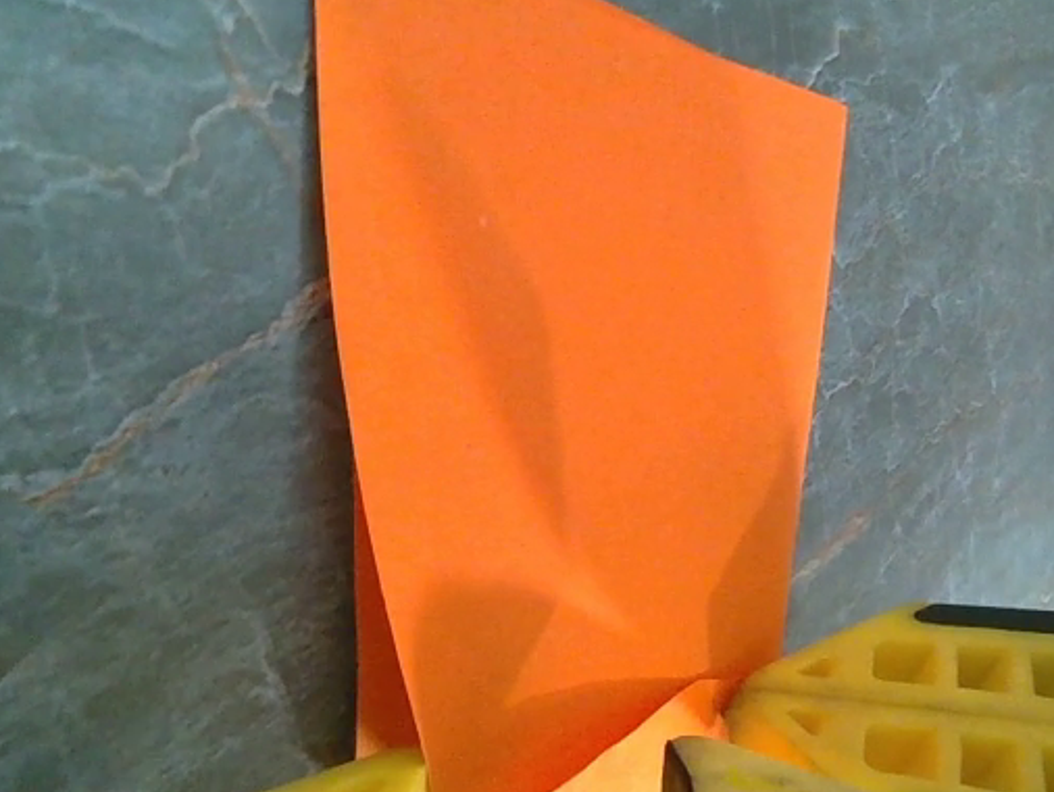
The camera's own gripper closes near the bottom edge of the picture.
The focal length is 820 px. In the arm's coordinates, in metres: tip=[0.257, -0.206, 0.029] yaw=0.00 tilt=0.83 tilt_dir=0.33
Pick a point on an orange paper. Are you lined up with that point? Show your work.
Orange paper: at (584, 207)
Spot straight below the gripper: (464, 733)
Offset right in the picture ≈ 0.025 m
Offset up in the picture ≈ 0.066 m
Picture right, in the arm's axes = (cos(yaw), sin(yaw)) = (cos(0.00), sin(0.00)) = (1.000, 0.000)
Picture up, in the arm's axes = (-sin(yaw), cos(yaw)) = (0.000, 1.000)
Move = offset right × picture right + offset up × picture up = 0.025 × (1.000, 0.000) + 0.066 × (0.000, 1.000) = (0.025, 0.066) m
Goal = tip + move = (0.257, -0.206) + (0.025, 0.066) = (0.282, -0.140) m
Distance to move = √(0.025² + 0.066²) = 0.071 m
Lined up (within 0.02 m)? 0.071 ≥ 0.02, so no
